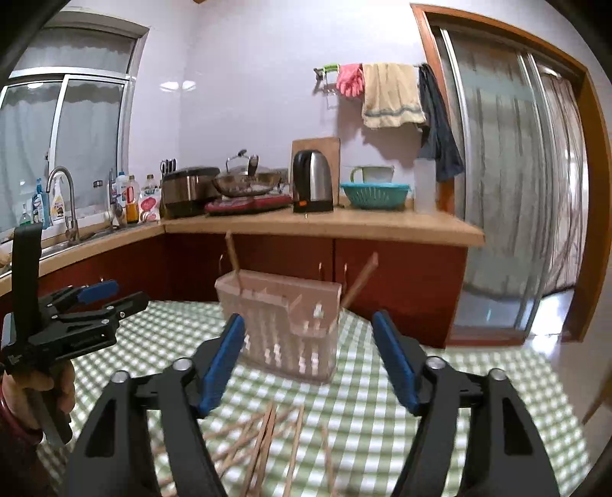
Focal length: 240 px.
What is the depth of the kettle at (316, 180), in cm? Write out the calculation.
Actual span ≈ 13.7 cm
Opposite edges: (292, 181), (331, 180)
Apparent span = √((331 − 292)² + (181 − 180)²) = 39 px
Distance from the camera = focal length × actual span ÷ apparent span = 240 × 13.7 ÷ 39 = 84.3 cm
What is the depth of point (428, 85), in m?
0.755
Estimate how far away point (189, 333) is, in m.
0.445
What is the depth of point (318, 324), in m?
0.337
